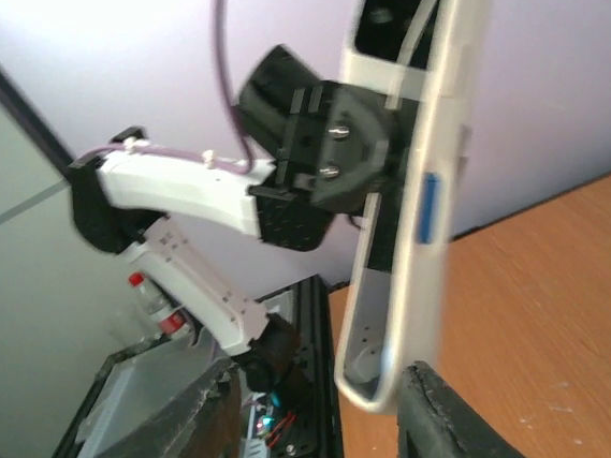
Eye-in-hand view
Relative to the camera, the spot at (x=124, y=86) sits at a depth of seven hundred twenty-five millimetres.
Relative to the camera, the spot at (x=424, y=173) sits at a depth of one hundred nine millimetres.
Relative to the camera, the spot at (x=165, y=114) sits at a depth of seven hundred forty-six millimetres.
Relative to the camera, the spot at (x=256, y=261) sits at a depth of eight hundred ninety-three millimetres.
